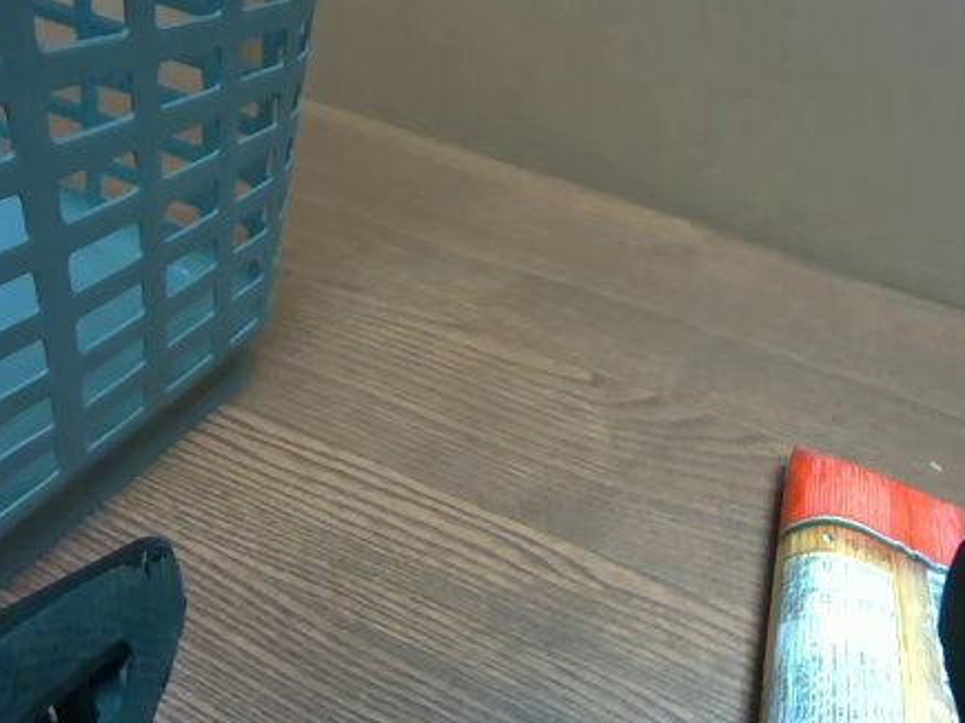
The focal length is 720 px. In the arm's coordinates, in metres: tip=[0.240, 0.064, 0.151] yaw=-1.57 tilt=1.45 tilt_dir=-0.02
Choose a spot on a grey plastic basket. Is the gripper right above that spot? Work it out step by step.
Grey plastic basket: at (72, 56)
Going straight down, the gripper lands: below the image
Gap right in the image ≈ -0.120 m
Gap up in the image ≈ 0.115 m
Image right, in the arm's axes = (cos(yaw), sin(yaw)) = (cos(-1.57), sin(-1.57)) = (0.001, -1.000)
Image up, in the arm's axes = (-sin(yaw), cos(yaw)) = (1.000, 0.001)
Move = gap right × image right + gap up × image up = -0.120 × (0.001, -1.000) + 0.115 × (1.000, 0.001) = (0.115, 0.120) m
Goal = tip + move = (0.240, 0.064) + (0.115, 0.120) = (0.355, 0.184) m
Distance to move = √(0.115² + 0.120²) = 0.166 m
Lined up (within 0.02 m)? 0.166 ≥ 0.02, so no
